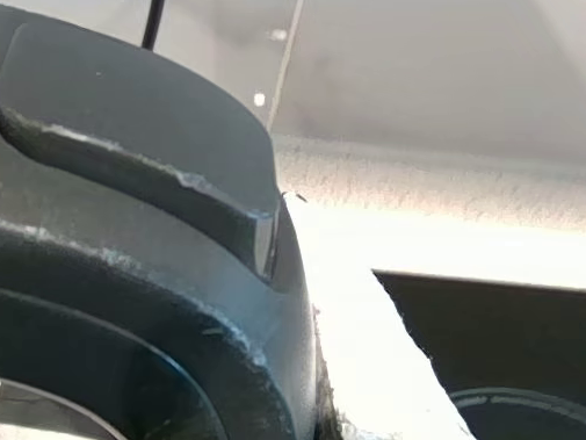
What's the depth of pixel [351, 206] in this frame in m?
0.539
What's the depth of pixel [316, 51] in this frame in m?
0.459
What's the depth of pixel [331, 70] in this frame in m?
0.470
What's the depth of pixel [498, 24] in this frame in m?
0.469
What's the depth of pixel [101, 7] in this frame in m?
0.413
